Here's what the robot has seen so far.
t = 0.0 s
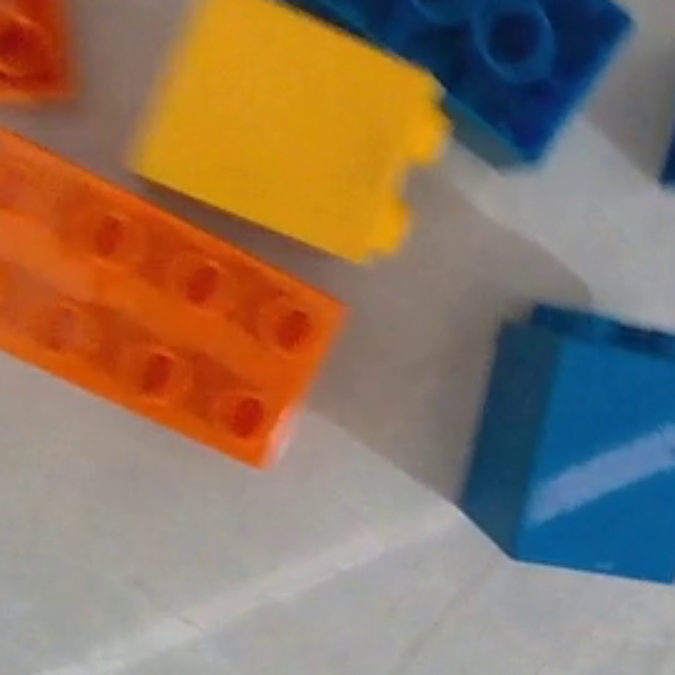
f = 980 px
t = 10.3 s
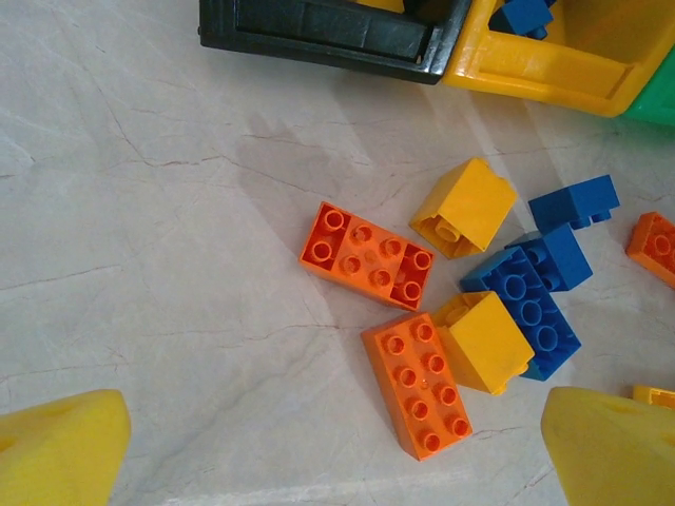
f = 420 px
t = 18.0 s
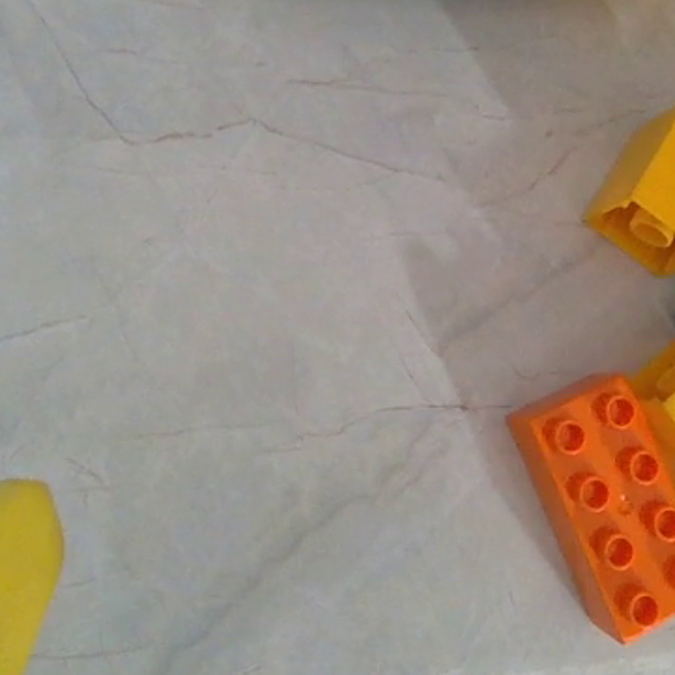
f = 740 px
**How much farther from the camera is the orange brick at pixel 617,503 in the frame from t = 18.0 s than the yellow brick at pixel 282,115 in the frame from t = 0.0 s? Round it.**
2 inches

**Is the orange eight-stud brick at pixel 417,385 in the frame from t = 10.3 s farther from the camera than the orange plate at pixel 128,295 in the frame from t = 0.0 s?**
Yep

